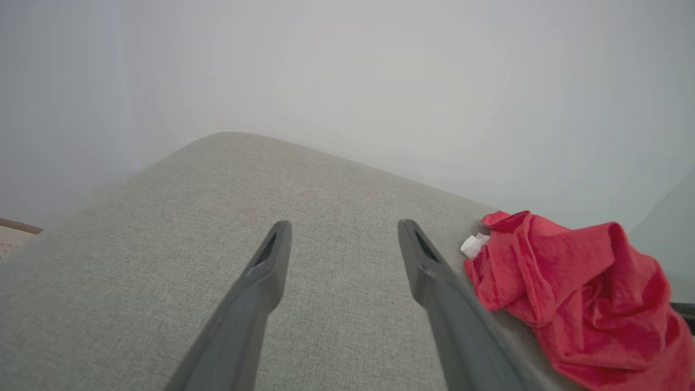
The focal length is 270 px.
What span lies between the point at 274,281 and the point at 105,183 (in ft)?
2.99

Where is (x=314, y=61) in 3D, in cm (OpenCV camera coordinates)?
(-6.7, -27.1, 55.6)

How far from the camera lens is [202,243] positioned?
0.25m

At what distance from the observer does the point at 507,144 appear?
60.3 centimetres

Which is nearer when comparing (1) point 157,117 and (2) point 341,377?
(2) point 341,377

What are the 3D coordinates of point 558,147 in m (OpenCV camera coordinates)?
(0.489, -0.096, 0.595)

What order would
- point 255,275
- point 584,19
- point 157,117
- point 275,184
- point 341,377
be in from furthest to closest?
point 157,117 → point 584,19 → point 275,184 → point 341,377 → point 255,275

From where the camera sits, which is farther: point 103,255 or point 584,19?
point 584,19

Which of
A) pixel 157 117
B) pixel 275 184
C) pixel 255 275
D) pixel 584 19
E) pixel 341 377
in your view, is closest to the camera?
pixel 255 275

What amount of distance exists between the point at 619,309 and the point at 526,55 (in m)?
0.49

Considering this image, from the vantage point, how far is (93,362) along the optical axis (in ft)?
0.53

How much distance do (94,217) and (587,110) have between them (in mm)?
846

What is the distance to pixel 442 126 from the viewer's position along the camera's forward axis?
59.7cm

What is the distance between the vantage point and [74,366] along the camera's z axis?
0.16 metres

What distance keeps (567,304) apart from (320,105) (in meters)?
0.54

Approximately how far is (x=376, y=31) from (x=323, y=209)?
39.4cm

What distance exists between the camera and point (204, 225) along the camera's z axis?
0.27 m

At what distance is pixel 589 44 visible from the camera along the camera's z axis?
48.7cm

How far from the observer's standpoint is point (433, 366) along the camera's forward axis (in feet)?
0.68

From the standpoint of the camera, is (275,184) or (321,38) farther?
(321,38)

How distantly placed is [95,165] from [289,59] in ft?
1.93

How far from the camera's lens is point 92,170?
66.8 cm

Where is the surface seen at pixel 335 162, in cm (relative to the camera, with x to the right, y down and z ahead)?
(-1.8, -4.7, 46.2)
